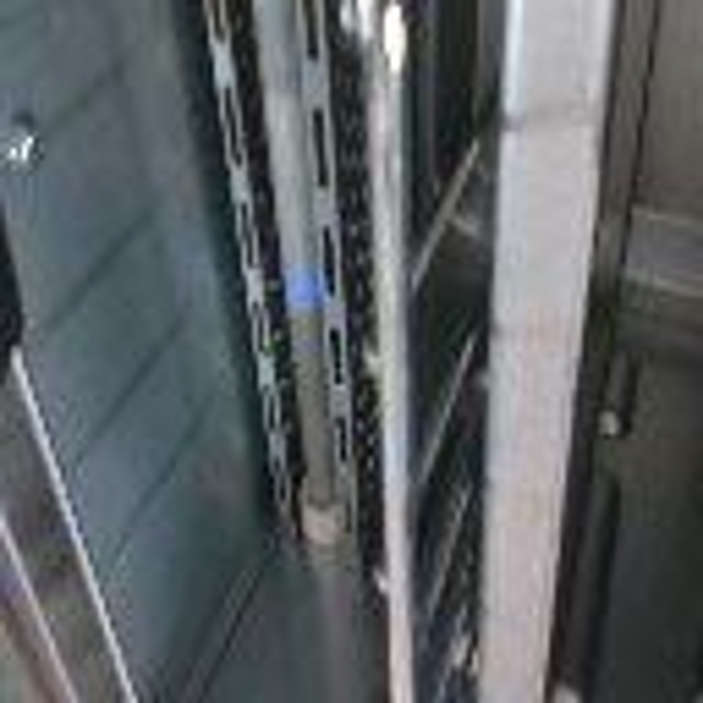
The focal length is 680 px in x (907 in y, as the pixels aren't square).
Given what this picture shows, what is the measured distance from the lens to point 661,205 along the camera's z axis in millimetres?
273

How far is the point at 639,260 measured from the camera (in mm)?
281

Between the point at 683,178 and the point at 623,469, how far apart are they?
0.094 metres

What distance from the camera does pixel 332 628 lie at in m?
0.202

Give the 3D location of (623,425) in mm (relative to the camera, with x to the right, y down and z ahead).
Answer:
(99, 21, 249)

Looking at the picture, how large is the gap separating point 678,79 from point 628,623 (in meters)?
0.152

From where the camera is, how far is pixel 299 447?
21.3cm

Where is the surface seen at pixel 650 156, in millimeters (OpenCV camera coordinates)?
(118, -57, 270)

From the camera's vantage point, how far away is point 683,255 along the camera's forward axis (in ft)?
0.898

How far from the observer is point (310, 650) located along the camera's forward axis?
0.199 m

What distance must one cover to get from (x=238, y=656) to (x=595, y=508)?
122 millimetres

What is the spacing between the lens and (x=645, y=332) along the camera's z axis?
276mm

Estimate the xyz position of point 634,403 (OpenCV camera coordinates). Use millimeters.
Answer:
(105, 15, 255)

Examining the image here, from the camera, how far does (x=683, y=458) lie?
0.788ft

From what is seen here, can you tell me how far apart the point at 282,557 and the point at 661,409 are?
5.72 inches

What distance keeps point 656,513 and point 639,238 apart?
9.2 cm

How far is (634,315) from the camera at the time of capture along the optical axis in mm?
284

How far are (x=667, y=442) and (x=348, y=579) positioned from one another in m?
0.122
